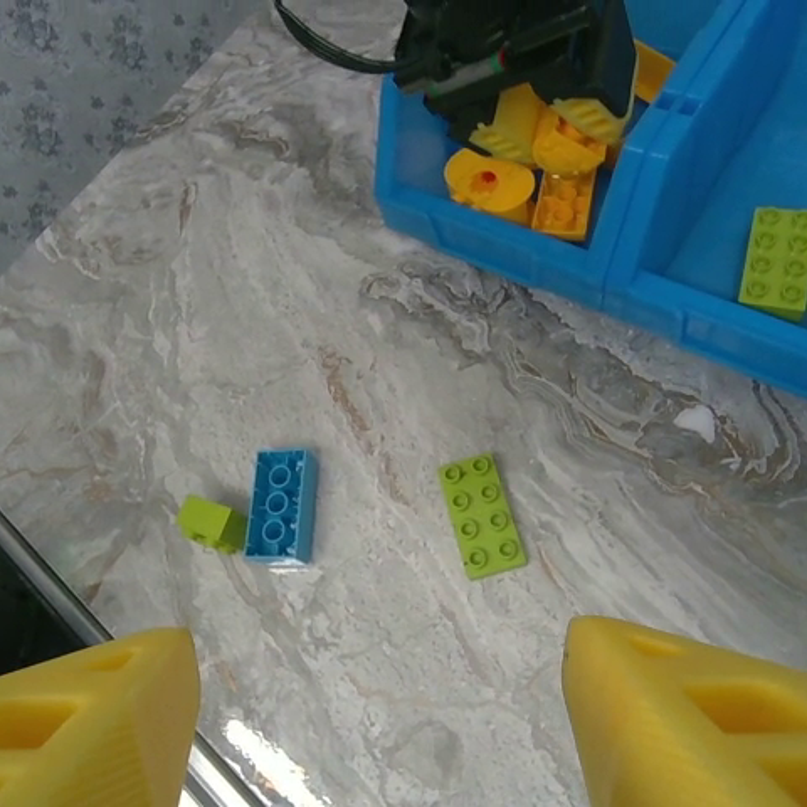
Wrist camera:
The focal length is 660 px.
> If the lime brick at (483, 516) were pushed toward the left edge of the photo, would it get horizontally farther from the blue brick at (281, 501)?
no
> Is it wrong to say the lime brick at (483, 516) isn't to the right of the blue brick at (281, 501)?
yes
